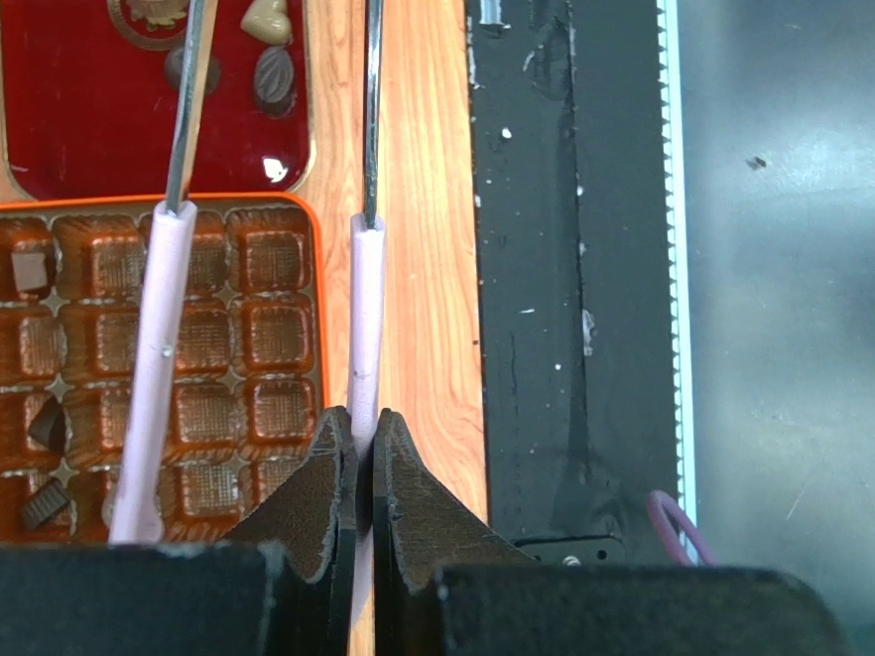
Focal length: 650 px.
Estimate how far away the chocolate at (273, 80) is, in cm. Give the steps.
Actual size: about 3.7 cm
Edge pixels: (273, 46), (273, 115)
Size in pixels = 115 - 46 = 69 px
Distance from the camera = focal length * actual size / size in pixels = 650 * 3.7 / 69 = 34.9 cm
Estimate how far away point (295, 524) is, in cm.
8.2
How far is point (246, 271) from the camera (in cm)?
36.9
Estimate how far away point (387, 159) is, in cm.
37.9
